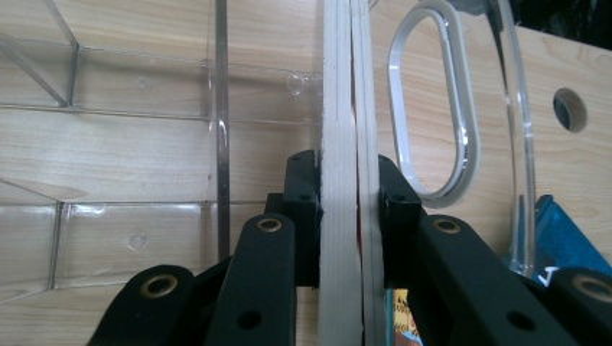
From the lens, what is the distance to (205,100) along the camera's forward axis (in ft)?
0.70

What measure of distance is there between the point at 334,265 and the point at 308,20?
0.728ft

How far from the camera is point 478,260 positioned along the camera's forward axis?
2.50 inches

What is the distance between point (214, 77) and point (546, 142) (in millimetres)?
315

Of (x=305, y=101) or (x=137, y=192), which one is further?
(x=305, y=101)

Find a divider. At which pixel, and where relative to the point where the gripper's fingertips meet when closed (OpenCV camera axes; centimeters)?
(220, 108), offset (-6.9, -4.6, 10.4)

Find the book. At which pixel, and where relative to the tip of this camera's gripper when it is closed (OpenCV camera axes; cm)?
[347, 179], offset (0.2, 0.0, -2.2)

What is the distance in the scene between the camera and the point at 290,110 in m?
0.23

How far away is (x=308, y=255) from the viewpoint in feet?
0.27

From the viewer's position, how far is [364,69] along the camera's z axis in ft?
0.33

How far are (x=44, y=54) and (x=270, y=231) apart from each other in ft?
0.68

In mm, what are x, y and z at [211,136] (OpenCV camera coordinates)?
(-63, -25, 210)

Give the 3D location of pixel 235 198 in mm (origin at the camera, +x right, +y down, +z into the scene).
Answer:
(-46, 17, 207)

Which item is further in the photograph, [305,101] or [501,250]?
[501,250]

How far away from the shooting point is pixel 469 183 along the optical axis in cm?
10.1

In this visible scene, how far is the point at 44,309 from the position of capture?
0.17 metres

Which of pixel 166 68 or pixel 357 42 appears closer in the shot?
pixel 357 42

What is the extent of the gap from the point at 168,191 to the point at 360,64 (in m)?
0.15

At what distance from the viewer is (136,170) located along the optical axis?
0.19 m
